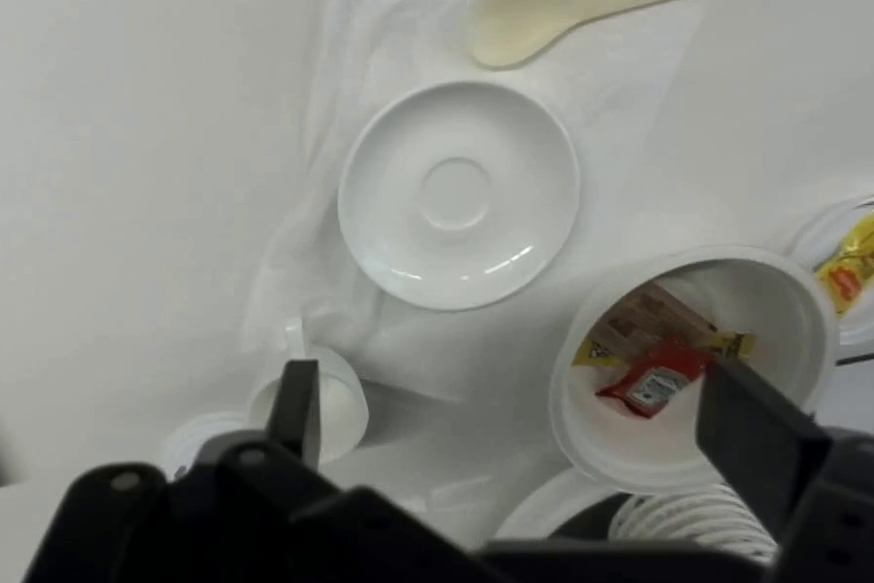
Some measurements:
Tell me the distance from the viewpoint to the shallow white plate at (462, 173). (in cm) 35.3
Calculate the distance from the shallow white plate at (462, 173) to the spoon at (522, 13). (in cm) 7.8
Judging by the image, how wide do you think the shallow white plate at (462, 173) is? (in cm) 11.8
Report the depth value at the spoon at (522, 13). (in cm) 32.4
